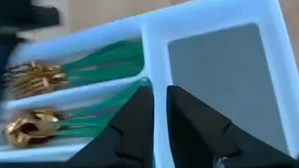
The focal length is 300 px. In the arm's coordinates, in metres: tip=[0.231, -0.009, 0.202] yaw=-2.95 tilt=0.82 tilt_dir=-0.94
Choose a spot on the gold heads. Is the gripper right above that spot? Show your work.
Gold heads: at (35, 79)
Where the gripper would land: (231, 142)
Offset right in the image ≈ -0.223 m
Offset up in the image ≈ 0.082 m
Image right, in the arm's axes = (cos(yaw), sin(yaw)) = (cos(-2.95), sin(-2.95)) = (-0.982, -0.190)
Image up, in the arm's axes = (-sin(yaw), cos(yaw)) = (0.190, -0.982)
Move = offset right * image right + offset up * image up = -0.223 * (-0.982, -0.190) + 0.082 * (0.190, -0.982) = (0.235, -0.038) m
Target = tip + move = (0.231, -0.009) + (0.235, -0.038) = (0.466, -0.047) m
Length of the move = sqrt(0.235^2 + (-0.038)^2) = 0.238 m
Lined up (within 0.02 m)? 0.238 >= 0.02, so no
